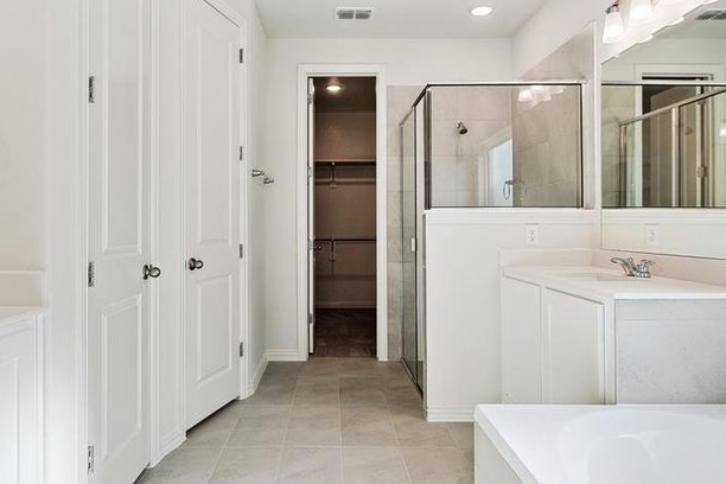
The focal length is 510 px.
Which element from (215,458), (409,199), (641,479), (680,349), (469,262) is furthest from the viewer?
(409,199)

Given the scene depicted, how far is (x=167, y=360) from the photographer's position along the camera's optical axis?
8.05ft

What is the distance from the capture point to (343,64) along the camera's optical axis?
4.11m

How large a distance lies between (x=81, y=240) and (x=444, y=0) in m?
2.86

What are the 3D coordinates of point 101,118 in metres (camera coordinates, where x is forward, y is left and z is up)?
(1.74, 0.93, 0.44)

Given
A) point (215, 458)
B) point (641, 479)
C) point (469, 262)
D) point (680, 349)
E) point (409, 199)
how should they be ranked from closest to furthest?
point (641, 479) < point (680, 349) < point (215, 458) < point (469, 262) < point (409, 199)

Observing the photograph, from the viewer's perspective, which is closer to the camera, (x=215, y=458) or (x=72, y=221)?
(x=72, y=221)

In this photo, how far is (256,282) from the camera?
3607 mm

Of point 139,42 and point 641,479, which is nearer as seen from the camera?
point 641,479

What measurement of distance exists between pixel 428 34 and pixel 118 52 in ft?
9.28

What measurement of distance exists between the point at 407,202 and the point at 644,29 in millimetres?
1823

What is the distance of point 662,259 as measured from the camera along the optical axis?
244 centimetres

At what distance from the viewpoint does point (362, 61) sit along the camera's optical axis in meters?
4.12

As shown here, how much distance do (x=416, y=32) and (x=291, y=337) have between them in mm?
2645

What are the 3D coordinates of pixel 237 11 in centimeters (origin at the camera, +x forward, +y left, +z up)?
(309, 79, 145)

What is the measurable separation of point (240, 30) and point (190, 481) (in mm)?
2548

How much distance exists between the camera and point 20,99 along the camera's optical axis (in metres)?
1.44

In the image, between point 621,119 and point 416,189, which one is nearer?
point 621,119

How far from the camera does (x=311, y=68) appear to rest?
4.07 m

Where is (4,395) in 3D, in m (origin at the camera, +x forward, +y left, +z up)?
(1.29, 0.94, -0.40)

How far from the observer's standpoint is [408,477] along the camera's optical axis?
2314 mm

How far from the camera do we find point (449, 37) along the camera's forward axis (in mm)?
4160

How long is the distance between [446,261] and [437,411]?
0.85 metres
